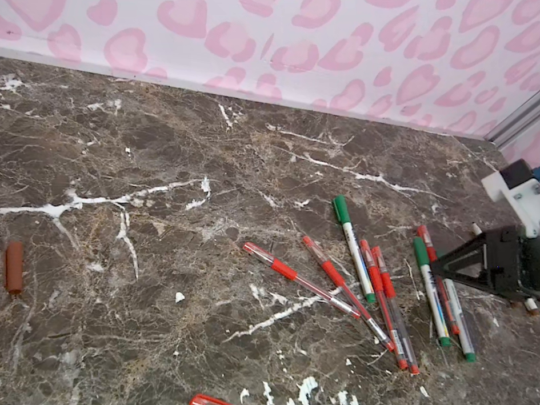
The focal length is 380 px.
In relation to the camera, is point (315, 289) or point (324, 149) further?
point (324, 149)

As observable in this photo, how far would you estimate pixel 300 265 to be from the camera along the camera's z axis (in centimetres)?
45.4

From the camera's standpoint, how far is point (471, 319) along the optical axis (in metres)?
0.548

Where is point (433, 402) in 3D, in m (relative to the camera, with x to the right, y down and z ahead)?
(0.172, 0.205, 0.438)

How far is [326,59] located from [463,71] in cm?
27.0

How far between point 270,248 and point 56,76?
0.316 metres

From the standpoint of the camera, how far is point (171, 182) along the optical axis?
0.428 metres

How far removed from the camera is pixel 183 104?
0.513 meters

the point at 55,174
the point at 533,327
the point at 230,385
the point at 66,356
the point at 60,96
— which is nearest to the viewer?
the point at 66,356

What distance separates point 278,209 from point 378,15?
0.310 metres

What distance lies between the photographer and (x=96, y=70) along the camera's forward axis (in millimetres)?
470

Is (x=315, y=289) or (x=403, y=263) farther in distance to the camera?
(x=403, y=263)

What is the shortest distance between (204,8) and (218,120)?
127mm

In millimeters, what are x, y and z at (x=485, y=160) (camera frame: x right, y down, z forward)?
(397, -68, 842)

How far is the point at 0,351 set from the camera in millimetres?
251

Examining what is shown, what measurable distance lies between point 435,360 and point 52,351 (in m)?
0.418

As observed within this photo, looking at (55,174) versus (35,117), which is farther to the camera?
(35,117)

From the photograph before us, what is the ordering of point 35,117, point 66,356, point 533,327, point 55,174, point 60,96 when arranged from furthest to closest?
point 533,327 > point 60,96 > point 35,117 > point 55,174 > point 66,356

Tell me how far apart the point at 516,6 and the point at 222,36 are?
449 mm

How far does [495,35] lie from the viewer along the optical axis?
71.7 centimetres

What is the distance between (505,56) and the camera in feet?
2.503

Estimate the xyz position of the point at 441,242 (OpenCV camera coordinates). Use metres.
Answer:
(0.240, 0.059, 0.615)

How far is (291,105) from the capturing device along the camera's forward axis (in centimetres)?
63.4
